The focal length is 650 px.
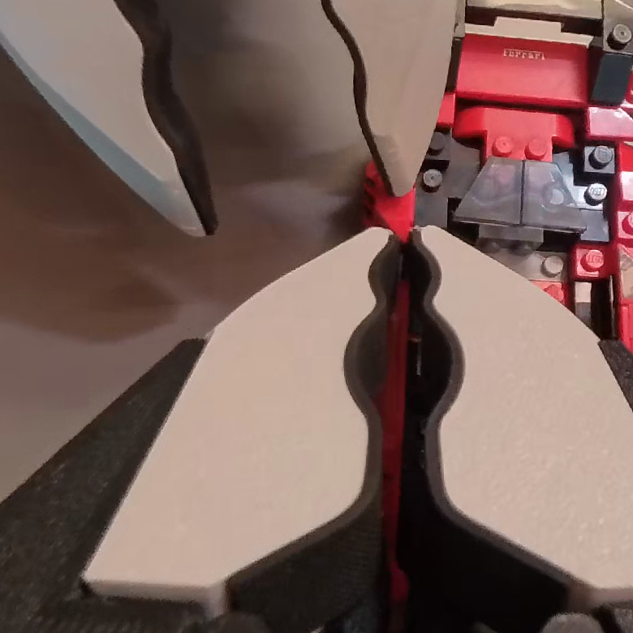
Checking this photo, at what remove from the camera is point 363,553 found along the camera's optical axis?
0.244 ft

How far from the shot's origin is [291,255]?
0.175 metres

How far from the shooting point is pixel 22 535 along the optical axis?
0.245ft

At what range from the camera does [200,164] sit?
0.139 metres

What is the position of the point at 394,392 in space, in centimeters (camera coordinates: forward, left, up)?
(14.2, -1.8, -1.6)

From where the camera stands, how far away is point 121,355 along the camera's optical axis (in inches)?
6.74

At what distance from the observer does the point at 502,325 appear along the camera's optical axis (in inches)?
3.78

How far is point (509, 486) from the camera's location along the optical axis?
7.3 centimetres

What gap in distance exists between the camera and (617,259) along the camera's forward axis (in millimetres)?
143

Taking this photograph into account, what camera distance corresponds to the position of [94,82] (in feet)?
0.396

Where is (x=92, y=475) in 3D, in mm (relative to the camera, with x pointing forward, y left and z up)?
(81, 24, -18)

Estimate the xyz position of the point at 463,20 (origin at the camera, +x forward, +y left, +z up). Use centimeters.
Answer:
(14.3, -3.5, 6.9)
